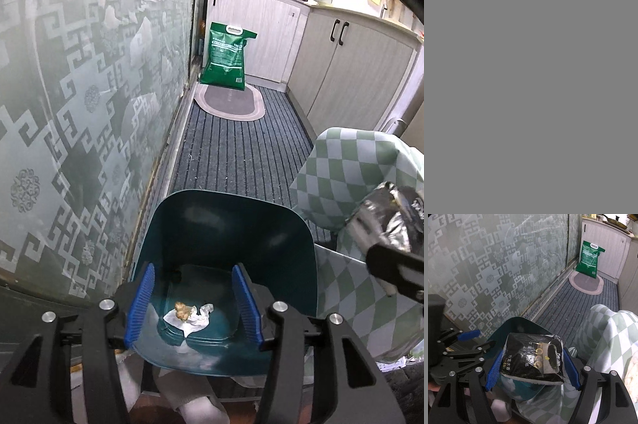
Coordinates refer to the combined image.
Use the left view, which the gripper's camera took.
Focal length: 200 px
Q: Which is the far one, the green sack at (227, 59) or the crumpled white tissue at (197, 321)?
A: The green sack sits farther back.
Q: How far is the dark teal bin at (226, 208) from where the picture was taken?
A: Depth: 288 mm.
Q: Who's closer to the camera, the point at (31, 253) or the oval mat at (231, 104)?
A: The closer one is the point at (31, 253).
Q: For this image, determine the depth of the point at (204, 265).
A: 478 mm from the camera.
